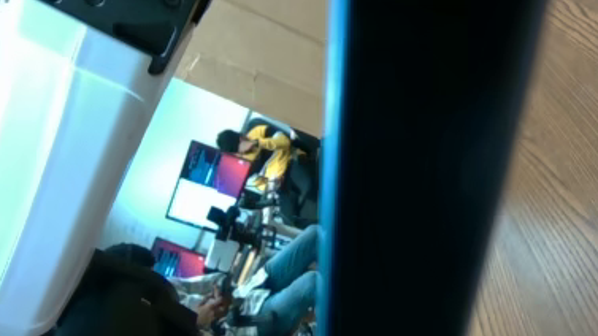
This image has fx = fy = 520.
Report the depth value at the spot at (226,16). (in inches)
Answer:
33.7 inches
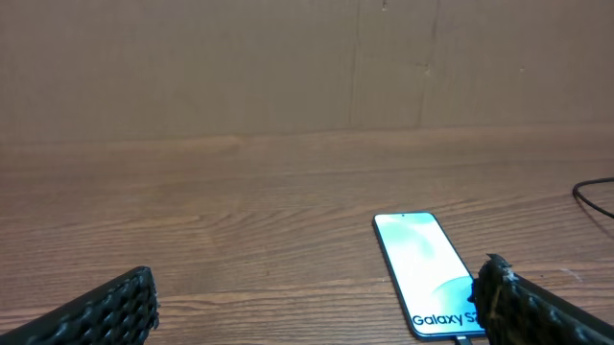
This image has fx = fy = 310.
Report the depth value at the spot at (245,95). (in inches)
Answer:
22.8 inches
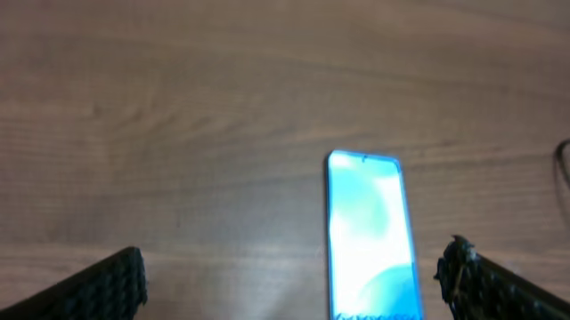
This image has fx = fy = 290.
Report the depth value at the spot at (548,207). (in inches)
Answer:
12.3 inches
